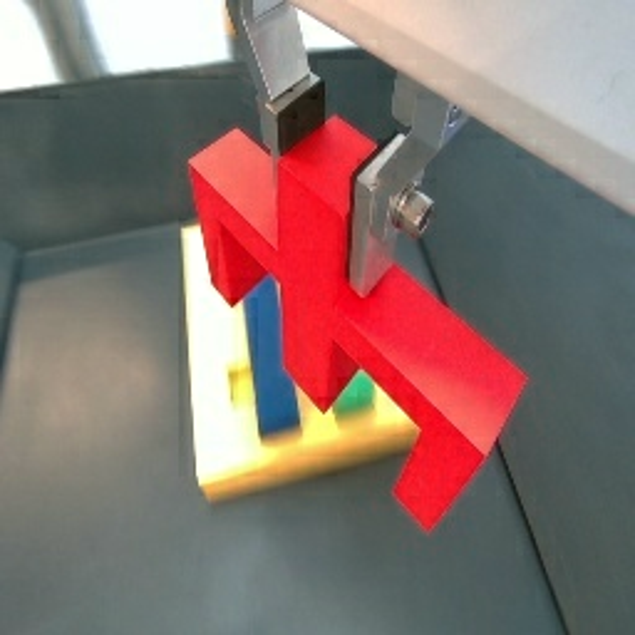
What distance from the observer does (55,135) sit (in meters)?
0.43

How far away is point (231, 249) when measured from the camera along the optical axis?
0.20 meters

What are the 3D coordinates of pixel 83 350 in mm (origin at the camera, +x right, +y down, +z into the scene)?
(-267, 30, 452)

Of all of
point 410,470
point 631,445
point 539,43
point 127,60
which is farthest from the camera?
point 127,60

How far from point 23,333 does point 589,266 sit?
0.62 metres

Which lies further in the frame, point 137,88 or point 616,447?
point 137,88

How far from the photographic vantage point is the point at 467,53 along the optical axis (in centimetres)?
6.8

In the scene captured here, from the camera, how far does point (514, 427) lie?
400mm

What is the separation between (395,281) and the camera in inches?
5.79

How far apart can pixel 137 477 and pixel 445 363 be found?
1.182 feet

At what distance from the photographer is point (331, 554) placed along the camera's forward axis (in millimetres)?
368

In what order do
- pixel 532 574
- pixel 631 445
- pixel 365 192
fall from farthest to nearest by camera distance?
pixel 532 574 > pixel 631 445 > pixel 365 192

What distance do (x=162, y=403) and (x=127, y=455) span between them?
52mm

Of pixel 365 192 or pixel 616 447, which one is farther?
pixel 616 447

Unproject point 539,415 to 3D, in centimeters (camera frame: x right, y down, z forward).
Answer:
(22.9, 7.4, 38.3)

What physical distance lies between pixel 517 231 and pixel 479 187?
69 millimetres

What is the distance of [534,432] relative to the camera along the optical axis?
385mm

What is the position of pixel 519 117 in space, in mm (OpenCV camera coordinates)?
(37, -26, 67)

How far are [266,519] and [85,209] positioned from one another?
0.37 metres

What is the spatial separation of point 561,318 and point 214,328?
1.154ft

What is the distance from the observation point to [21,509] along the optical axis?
376 millimetres

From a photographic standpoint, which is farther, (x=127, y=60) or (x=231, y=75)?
(x=127, y=60)

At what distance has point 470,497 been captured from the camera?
39.3 centimetres
